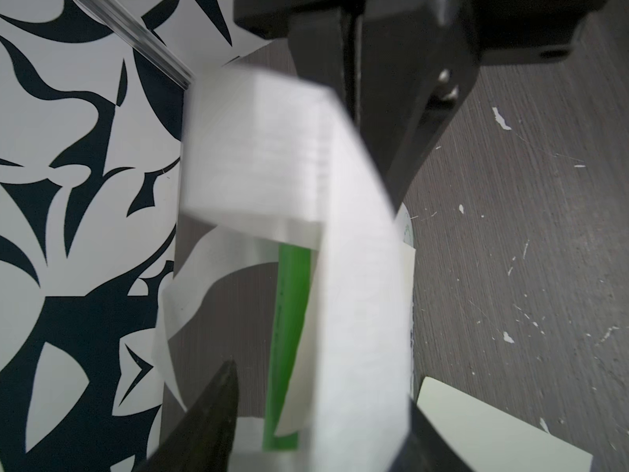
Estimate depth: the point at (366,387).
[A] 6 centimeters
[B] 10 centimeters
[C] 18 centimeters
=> A
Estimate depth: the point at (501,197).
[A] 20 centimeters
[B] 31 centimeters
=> B
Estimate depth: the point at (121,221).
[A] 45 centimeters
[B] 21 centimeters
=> A
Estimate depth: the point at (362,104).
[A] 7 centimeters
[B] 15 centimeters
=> A
